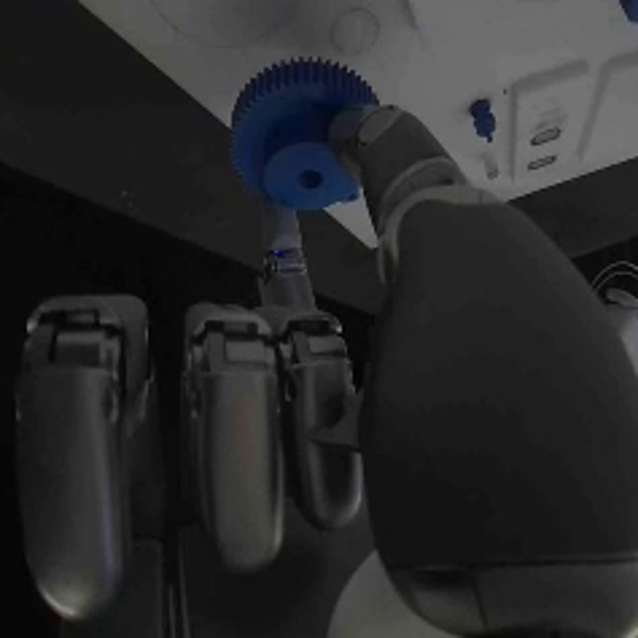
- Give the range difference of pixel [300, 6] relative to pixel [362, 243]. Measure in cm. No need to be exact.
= -24
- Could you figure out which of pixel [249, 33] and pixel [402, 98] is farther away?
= pixel [402, 98]
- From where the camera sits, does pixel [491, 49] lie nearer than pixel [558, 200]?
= yes
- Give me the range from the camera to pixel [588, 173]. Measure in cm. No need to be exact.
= 29
